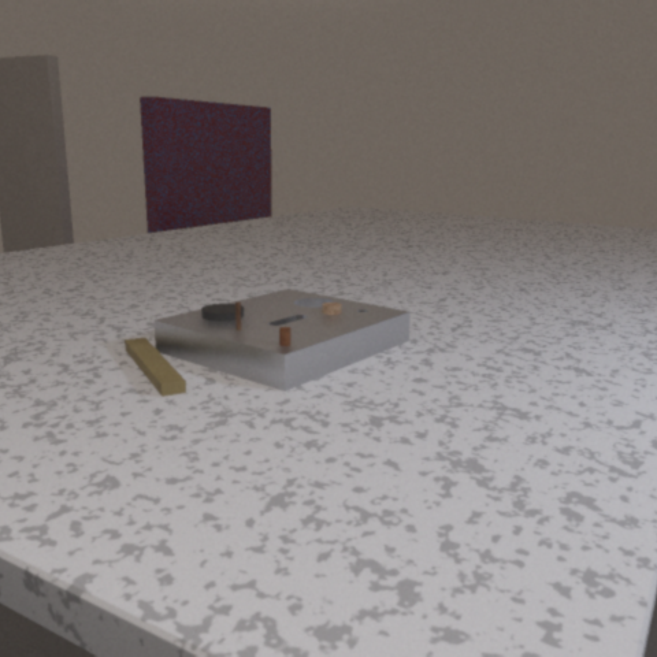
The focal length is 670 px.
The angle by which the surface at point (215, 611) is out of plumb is 90 deg.
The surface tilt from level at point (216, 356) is 90 deg.
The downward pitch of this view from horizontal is 15 deg.
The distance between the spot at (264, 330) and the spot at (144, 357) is 0.100 m.
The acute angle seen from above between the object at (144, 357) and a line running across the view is 62 deg.
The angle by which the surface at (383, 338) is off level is 90 deg.
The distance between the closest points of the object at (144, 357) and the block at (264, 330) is 0.005 m.
